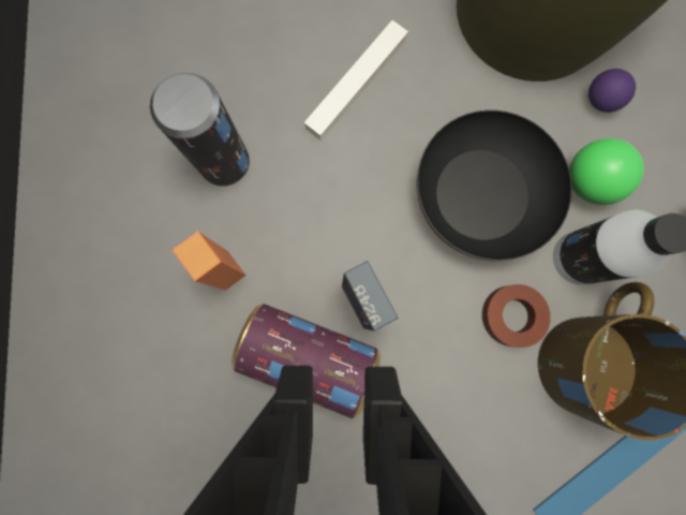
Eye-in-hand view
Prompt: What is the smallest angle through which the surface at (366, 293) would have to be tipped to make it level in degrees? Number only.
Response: 0

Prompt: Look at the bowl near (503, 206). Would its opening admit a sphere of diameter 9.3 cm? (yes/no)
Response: yes

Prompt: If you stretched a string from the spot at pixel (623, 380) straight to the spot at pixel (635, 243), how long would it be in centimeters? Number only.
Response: 16.6

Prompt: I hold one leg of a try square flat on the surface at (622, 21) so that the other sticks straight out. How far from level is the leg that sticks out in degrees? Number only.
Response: 1

